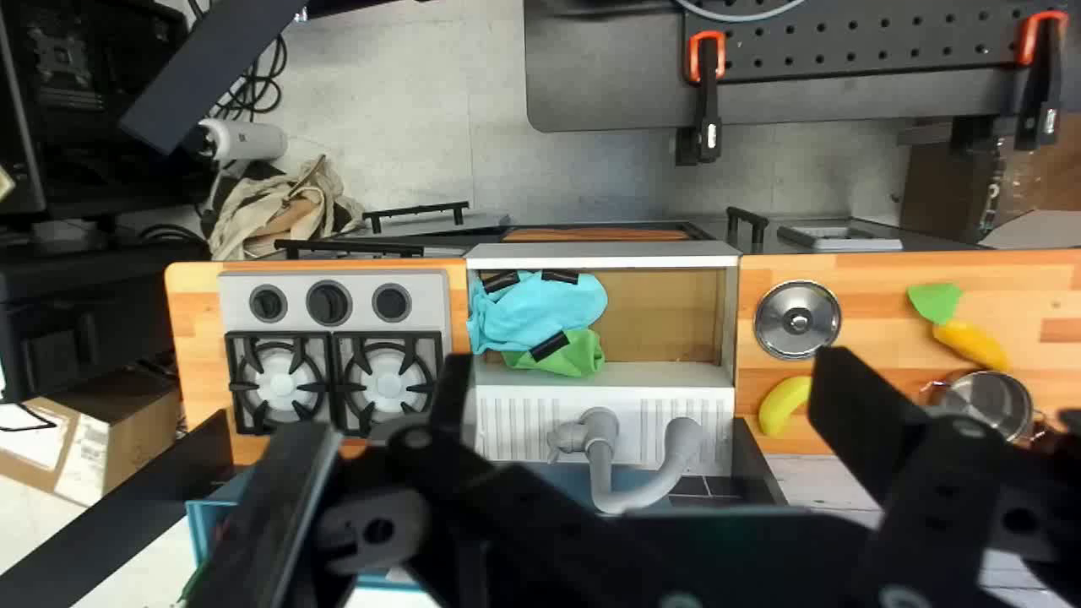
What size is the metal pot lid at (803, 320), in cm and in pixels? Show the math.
Physical span: about 9.7 cm
Opposite edges: (754, 320), (840, 320)
Span in pixels = 840 - 754 = 86 px
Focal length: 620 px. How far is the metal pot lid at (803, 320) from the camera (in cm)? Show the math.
Distance = focal length * physical span / span in pixels = 620 * 9.7 / 86 = 69.9 cm
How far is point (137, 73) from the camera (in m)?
1.255
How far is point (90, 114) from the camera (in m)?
1.152
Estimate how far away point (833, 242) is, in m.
0.811
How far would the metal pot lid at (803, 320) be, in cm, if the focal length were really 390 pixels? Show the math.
Distance = focal length * physical span / span in pixels = 390 * 9.7 / 86 = 44.0 cm
